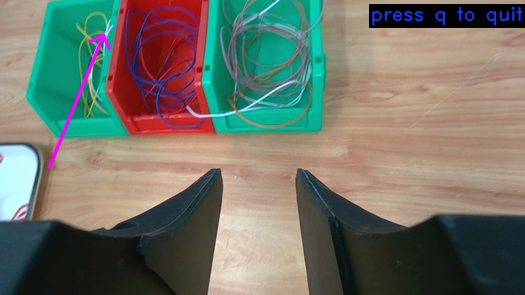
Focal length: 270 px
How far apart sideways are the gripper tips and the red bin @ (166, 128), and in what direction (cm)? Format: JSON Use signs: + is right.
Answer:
{"right_cm": -11.2}
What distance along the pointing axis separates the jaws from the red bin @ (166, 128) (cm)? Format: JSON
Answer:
{"value_cm": 14.0}
